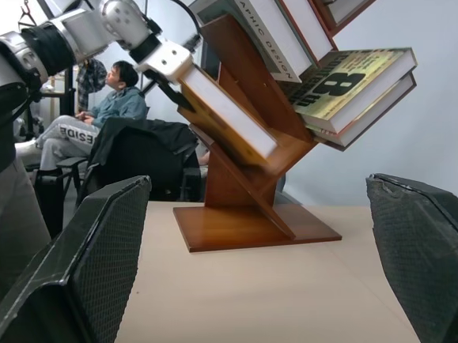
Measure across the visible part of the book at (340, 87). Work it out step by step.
Actual size ≈ 15.1 cm
Edges: (303, 119), (385, 49)
Apparent size = √((385 − 303)² + (119 − 49)²) = 108 px
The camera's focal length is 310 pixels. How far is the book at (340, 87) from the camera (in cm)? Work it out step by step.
Depth = focal length × actual size / apparent size = 310 × 15.1 / 108 = 43.3 cm
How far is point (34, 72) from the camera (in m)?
0.338
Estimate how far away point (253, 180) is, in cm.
54.0
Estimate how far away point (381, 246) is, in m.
0.092
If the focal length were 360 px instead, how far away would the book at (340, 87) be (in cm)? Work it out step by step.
Depth = focal length × actual size / apparent size = 360 × 15.1 / 108 = 50.3 cm
